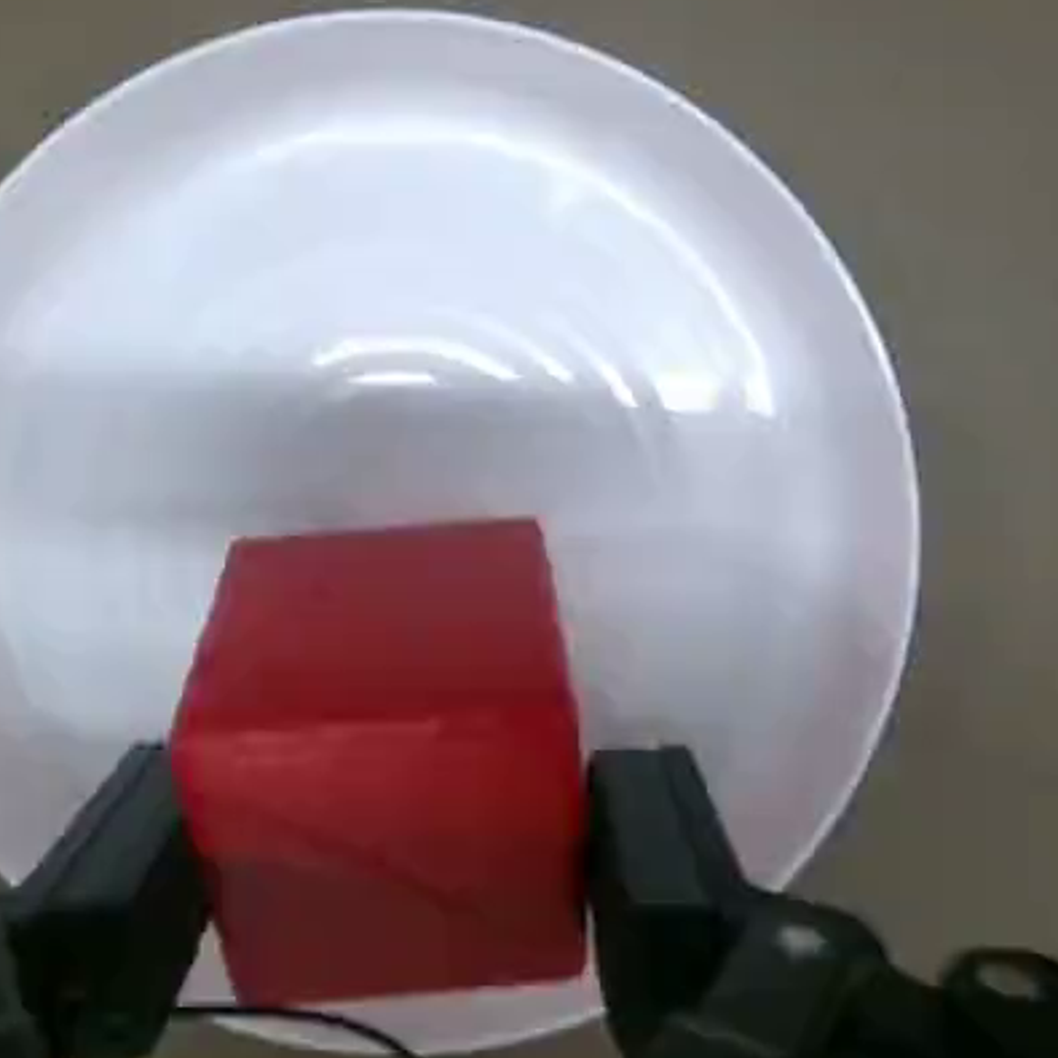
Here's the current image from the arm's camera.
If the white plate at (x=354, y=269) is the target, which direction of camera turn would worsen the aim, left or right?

right

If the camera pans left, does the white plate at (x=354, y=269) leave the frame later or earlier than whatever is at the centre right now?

later

